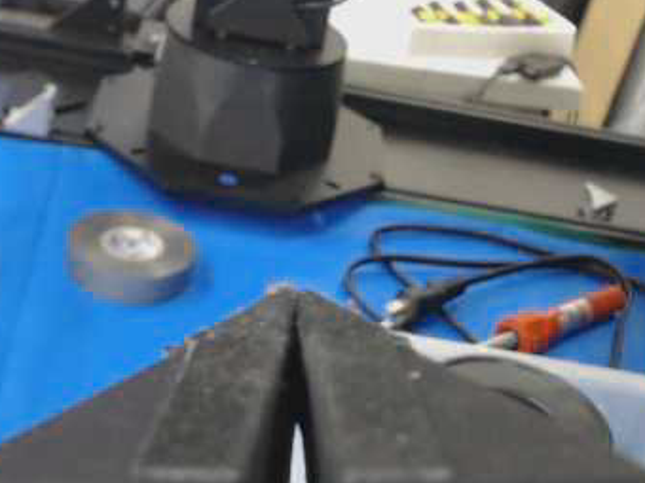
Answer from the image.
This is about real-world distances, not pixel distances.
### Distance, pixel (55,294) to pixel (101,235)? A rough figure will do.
5 cm.

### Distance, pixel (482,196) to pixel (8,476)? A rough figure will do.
74 cm.

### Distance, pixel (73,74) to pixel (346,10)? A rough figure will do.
32 cm.

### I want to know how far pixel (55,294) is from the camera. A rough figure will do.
65 cm.

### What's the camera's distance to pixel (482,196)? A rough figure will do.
82 cm.

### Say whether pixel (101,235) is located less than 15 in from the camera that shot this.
No.

